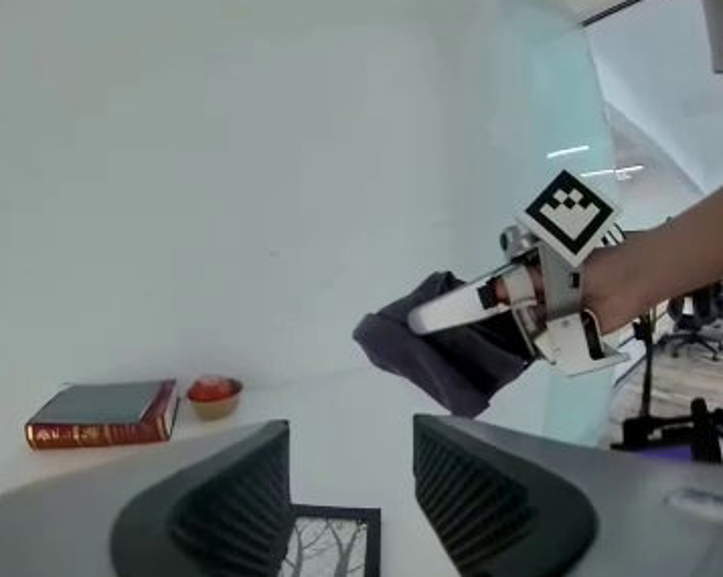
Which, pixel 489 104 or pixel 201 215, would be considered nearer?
pixel 201 215

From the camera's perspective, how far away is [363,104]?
2.426ft

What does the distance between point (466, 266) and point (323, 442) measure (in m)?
0.665

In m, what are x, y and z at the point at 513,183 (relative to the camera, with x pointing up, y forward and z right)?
(0.364, 0.987, 0.536)

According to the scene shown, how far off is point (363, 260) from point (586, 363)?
0.597 meters

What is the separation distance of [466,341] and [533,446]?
0.186m

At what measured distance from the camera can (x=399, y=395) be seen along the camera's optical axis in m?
0.635

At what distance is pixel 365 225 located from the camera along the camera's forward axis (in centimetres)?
76.4

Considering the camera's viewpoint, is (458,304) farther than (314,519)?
No

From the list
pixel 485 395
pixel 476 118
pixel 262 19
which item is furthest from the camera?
pixel 476 118

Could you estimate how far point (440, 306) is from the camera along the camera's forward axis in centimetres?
25.1

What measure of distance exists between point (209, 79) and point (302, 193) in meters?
0.357

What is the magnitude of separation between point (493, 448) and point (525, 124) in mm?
1294

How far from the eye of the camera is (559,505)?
5.3 centimetres

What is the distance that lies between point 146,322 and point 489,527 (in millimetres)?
704

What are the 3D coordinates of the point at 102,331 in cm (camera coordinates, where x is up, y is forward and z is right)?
(-9.7, 52.6, -55.4)

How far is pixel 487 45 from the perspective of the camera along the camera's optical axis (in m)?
0.932

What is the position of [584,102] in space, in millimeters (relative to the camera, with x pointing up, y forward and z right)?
(926, 1222, 1147)

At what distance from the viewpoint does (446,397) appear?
0.849 feet

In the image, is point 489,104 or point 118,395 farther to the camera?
point 489,104

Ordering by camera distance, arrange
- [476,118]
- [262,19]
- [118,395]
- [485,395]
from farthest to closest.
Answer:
[476,118] → [262,19] → [118,395] → [485,395]

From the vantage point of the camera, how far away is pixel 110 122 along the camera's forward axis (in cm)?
49.0

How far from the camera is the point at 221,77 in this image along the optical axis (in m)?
0.585
